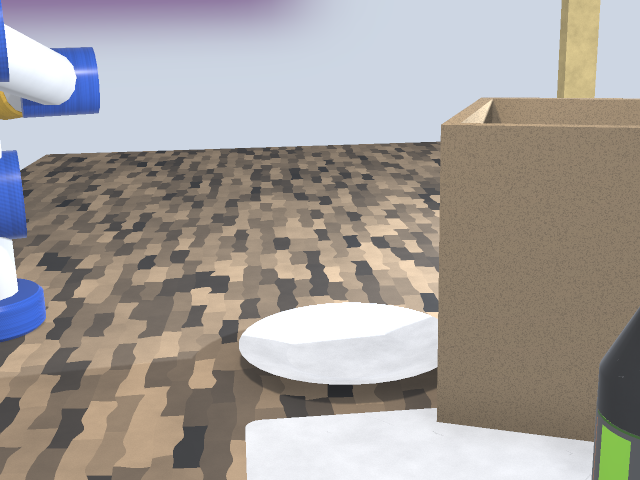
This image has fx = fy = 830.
| the plate at pixel column 343, row 343 camera range | 761 millimeters |
| pixel column 541, row 332 range from camera | 575 millimeters |
| closer to viewer pixel column 107, row 305 vs pixel column 634, row 106 | Pixel column 634, row 106 |
| dist pixel column 312, row 367 to pixel column 593, row 43 | 2960 millimeters |
| farther target (pixel column 593, row 43, pixel column 510, row 413) | Pixel column 593, row 43 |
| pixel column 614, row 459 observed depth | 374 millimeters |
| distance from camera to pixel column 312, row 367 | 710 millimeters |
